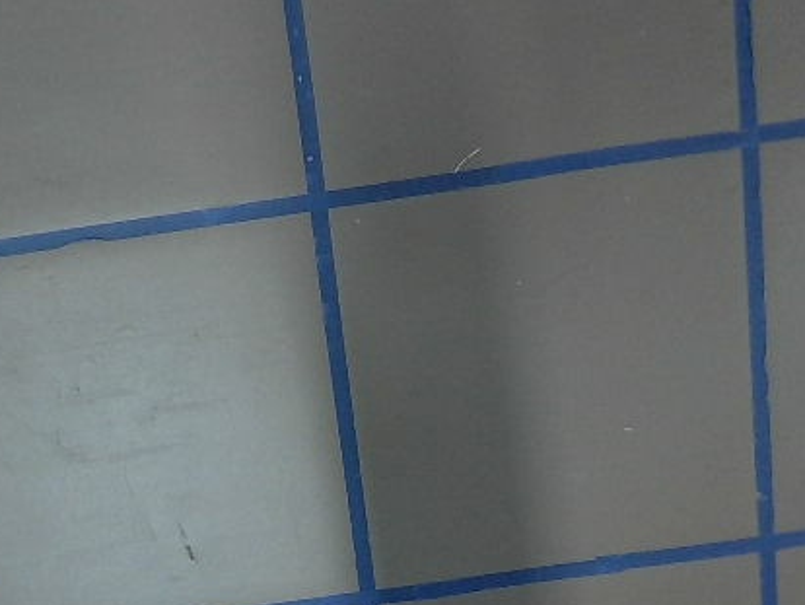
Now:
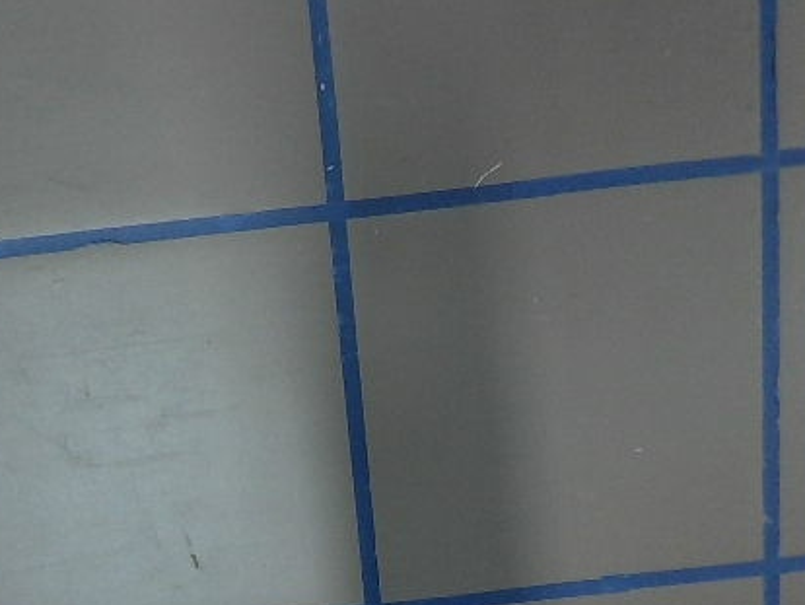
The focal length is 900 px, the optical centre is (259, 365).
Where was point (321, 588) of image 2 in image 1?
[316, 576]
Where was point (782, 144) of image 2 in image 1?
[761, 120]
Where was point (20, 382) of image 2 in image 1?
[12, 380]
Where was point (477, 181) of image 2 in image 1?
[456, 167]
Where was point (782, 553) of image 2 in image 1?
[777, 529]
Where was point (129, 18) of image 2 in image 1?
[106, 18]
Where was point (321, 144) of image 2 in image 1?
[300, 136]
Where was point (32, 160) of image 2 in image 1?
[16, 161]
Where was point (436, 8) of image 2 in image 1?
out of view
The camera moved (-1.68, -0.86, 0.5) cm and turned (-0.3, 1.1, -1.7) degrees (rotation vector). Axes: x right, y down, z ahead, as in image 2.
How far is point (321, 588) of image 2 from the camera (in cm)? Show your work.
Same point in image 1: (316, 576)
Lens distortion: small
With the camera's turn undone = (316, 576) rotated by (0.3, -1.1, 1.7) degrees = (292, 572)
Shift in x = 292 - 321 = -29 px
Pixels from centre = 292 - 259 = 33 px
Depth = (focal length × move right - pixels from centre × move ahead) / shift = (900 × (-1.68) - 33 × 0.5) / (-29) = (-1512 - 16.5) / (-29) = -1528.5 / (-29) = 52.7 cm
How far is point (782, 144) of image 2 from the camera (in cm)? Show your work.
Same point in image 1: (761, 120)
Lens distortion: small
With the camera's turn undone = (761, 120) rotated by (0.3, -1.1, 1.7) degrees = (746, 132)
Shift in x = 746 - 782 = -36 px
Pixels from centre = 746 - 259 = 487 px
Depth = (focal length × move right - pixels from centre × move ahead) / shift = (900 × (-1.68) - 487 × 0.5) / (-36) = (-1512 - 243.5) / (-36) = -1755.5 / (-36) = 48.8 cm
